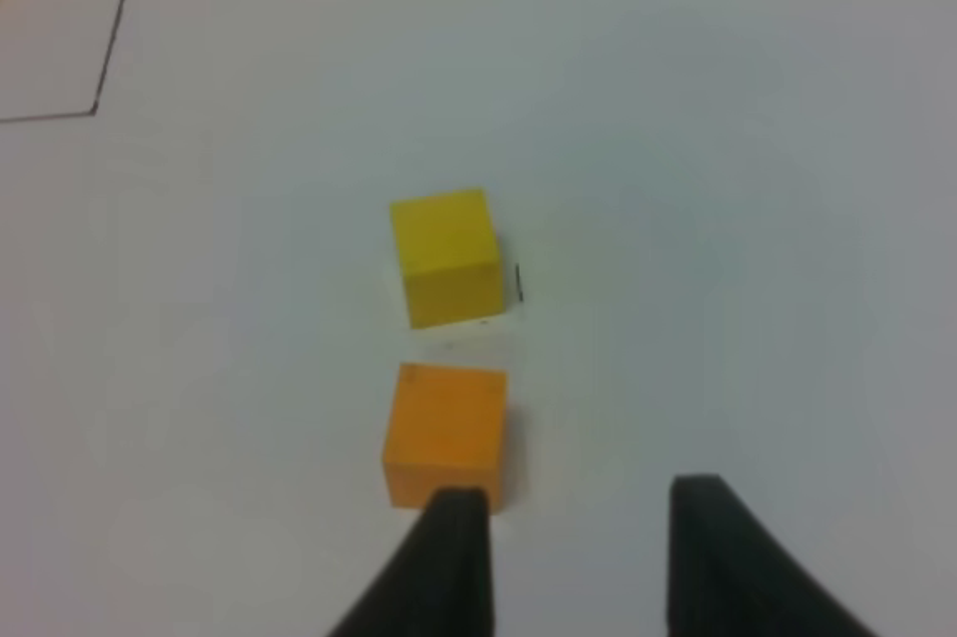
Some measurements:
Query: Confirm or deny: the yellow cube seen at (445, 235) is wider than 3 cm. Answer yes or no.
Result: Yes.
